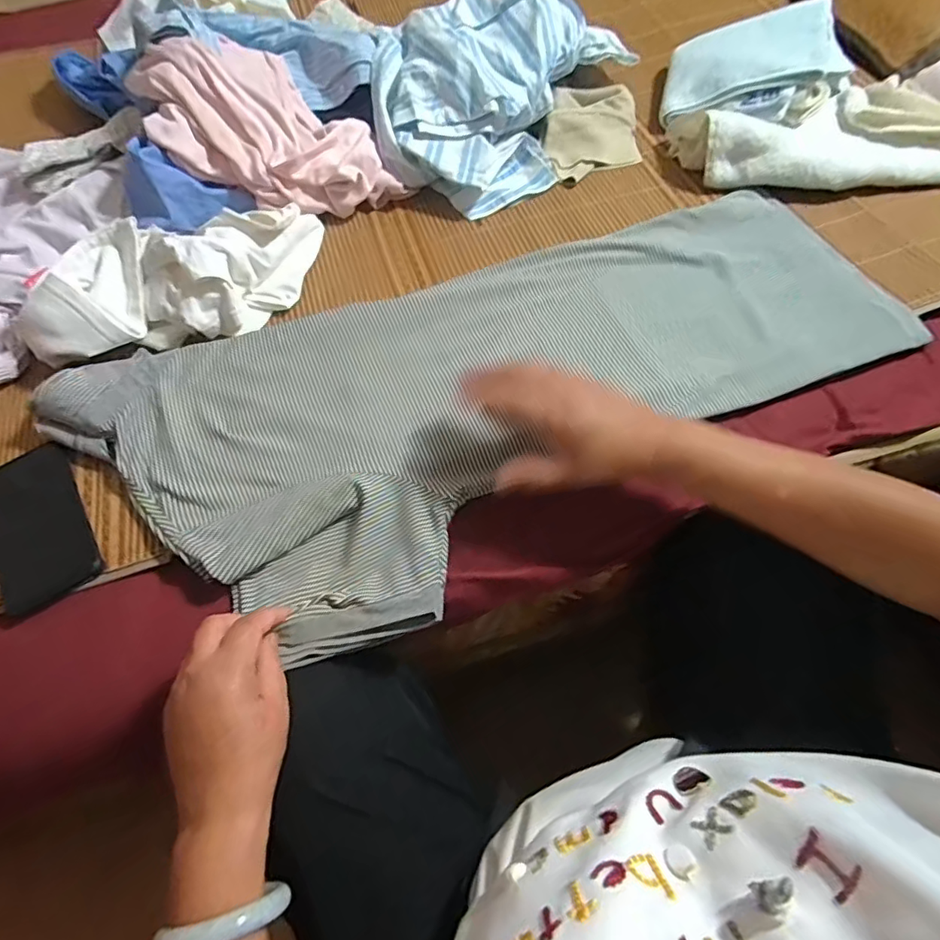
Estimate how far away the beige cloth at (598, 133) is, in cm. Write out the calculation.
Endpoints: (542, 136), (635, 136)
True size ≈ 12.3 cm
Apparent size = 635 − 542 = 93 px
Focal length ≈ 570 px
Depth = focal length × true size ÷ apparent size = 570 × 12.3 ÷ 93 = 75.4 cm
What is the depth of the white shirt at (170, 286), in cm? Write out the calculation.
Endpoints: (22, 303), (317, 255)
True size ≈ 32.8 cm
Apparent size = √((317 − 22)² + (303 − 255)²) = 299 px
Depth = focal length × true size ÷ apparent size = 570 × 32.8 ÷ 299 = 62.5 cm
